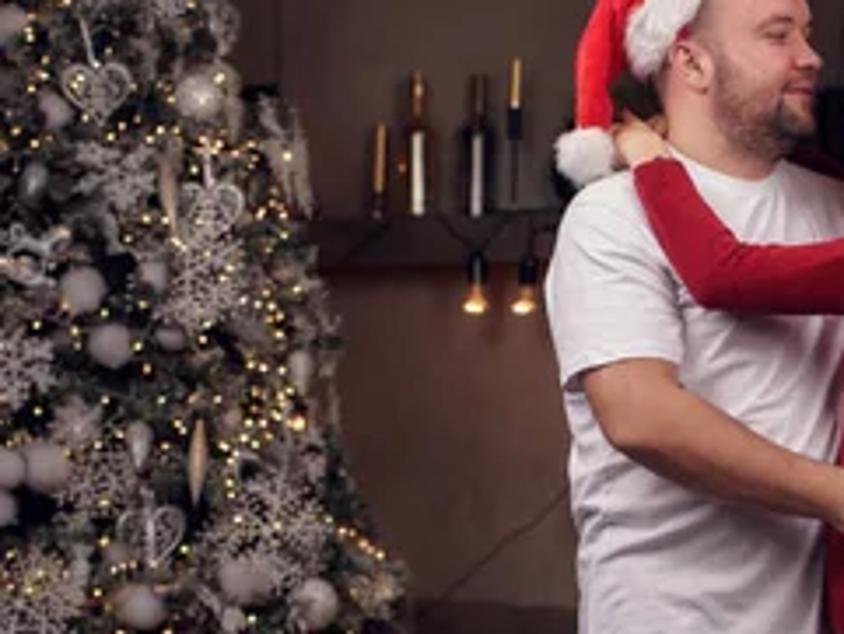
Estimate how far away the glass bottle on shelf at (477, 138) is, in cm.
692.6
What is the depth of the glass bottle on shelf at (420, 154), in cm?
697.3
